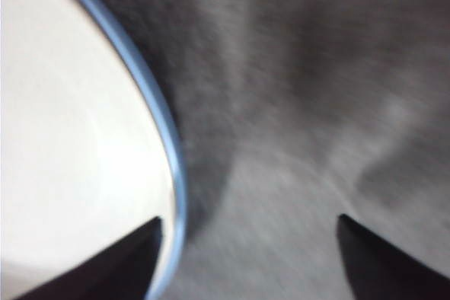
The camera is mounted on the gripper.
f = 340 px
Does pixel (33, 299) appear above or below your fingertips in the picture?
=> In the picture, pixel (33, 299) is below the fingertips.
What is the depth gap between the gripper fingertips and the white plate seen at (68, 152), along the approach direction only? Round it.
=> 0.04 metres or so.
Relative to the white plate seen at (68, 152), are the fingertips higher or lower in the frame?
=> In the frame, the fingertips appear lower than the white plate seen at (68, 152).
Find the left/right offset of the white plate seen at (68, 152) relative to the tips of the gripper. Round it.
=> Looks like 0.08 metres to the left.
